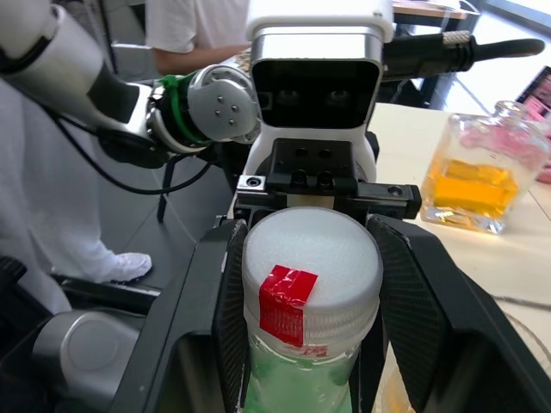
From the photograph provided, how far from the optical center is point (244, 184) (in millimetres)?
129

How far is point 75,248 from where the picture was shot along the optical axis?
0.98 metres

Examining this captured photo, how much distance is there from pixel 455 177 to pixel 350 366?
1.084 feet

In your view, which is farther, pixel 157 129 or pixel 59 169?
pixel 59 169

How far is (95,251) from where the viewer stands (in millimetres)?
1046

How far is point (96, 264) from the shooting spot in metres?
1.06

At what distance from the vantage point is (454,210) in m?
0.39

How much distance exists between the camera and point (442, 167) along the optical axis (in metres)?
0.37

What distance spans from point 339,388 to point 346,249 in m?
0.04

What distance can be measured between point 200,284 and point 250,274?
0.02 m

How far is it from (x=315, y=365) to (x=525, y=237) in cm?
41.6

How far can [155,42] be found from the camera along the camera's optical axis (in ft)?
2.81

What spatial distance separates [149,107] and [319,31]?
0.23 metres

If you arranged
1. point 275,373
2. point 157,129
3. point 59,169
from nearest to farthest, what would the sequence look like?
point 275,373 → point 157,129 → point 59,169

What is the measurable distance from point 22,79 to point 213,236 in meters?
0.24

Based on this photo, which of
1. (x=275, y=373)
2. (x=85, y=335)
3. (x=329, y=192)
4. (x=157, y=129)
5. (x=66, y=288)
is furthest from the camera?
(x=66, y=288)

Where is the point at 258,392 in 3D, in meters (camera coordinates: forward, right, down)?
(0.102, -0.005, 0.057)

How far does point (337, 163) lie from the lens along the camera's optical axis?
132mm

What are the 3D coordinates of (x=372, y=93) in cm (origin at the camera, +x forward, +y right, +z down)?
(10.9, 3.1, -3.6)

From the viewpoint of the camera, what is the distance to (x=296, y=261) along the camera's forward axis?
0.08 metres

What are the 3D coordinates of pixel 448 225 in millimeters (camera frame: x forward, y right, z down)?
(399, 204, 26)

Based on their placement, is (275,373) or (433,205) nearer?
(275,373)
